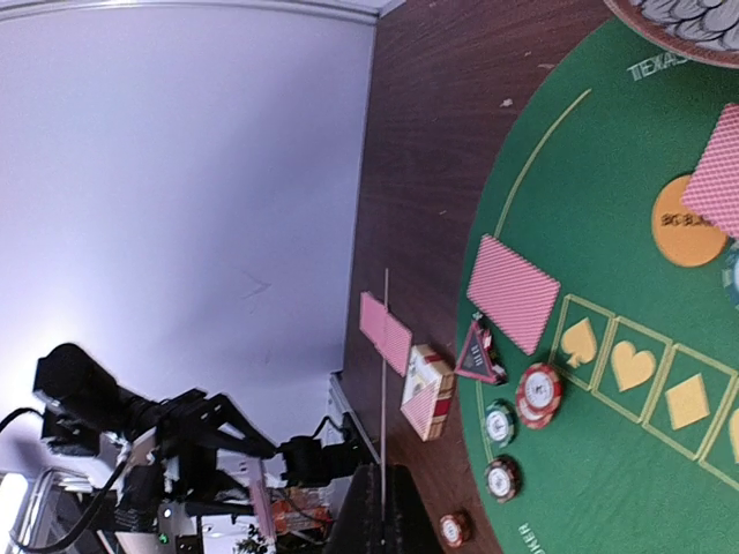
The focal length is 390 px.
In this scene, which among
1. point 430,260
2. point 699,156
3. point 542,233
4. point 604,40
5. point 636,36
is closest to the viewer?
point 699,156

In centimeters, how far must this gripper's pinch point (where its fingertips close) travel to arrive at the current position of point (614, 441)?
20.0

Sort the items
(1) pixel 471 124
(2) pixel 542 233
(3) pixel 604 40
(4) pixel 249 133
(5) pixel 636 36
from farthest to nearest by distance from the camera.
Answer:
(4) pixel 249 133 > (1) pixel 471 124 > (2) pixel 542 233 > (3) pixel 604 40 > (5) pixel 636 36

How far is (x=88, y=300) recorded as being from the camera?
0.595 m

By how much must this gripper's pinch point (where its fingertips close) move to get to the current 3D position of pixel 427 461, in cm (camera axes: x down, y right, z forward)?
(17.6, 6.3, 35.1)

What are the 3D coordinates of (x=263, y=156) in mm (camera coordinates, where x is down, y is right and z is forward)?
(-203, -191, 636)

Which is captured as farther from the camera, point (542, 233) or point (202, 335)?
point (202, 335)

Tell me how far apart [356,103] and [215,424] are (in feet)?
1.872

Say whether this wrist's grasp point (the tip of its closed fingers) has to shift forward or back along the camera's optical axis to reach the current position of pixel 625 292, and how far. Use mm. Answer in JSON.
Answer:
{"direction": "forward", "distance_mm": 115}

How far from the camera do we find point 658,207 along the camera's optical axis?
17.9cm

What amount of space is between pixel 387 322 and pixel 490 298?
0.232 metres

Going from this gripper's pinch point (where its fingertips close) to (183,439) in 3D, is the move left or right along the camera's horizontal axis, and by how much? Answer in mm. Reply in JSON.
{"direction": "left", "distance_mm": 160}

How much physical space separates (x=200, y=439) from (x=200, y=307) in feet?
1.493

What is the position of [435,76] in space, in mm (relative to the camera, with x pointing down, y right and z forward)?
(-228, 70, 409)

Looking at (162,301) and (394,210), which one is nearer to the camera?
(394,210)

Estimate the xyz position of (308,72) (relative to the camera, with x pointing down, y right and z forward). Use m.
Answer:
(-0.350, -0.115, 0.611)

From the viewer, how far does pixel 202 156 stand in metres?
0.598

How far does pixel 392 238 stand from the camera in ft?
1.744

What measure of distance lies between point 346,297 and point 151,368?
428 mm

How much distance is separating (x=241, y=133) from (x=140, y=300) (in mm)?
356

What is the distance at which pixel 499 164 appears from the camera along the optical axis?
0.317 meters

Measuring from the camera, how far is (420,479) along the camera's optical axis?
1.504ft

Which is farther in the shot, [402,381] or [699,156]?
[402,381]

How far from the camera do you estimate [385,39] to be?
0.540 m

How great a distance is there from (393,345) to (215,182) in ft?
1.316

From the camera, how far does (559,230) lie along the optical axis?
0.851 ft

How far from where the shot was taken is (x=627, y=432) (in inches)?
7.82
